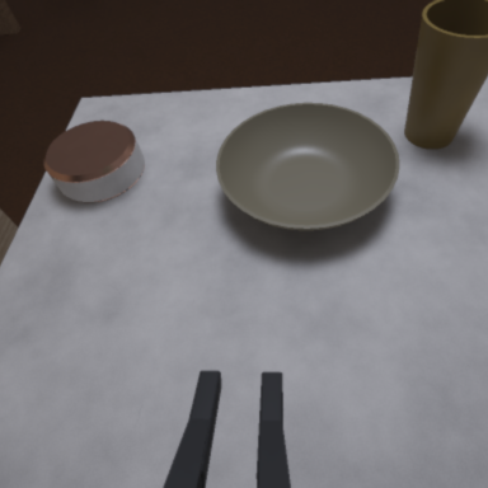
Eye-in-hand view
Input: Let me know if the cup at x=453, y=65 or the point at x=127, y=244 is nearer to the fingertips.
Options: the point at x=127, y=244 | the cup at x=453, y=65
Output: the point at x=127, y=244
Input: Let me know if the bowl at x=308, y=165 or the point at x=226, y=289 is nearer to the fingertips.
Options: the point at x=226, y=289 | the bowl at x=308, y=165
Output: the point at x=226, y=289
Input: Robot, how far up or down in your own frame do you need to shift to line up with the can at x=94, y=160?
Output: 0.2 cm up
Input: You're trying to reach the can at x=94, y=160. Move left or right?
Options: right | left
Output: left
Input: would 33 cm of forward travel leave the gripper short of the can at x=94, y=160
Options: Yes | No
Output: No
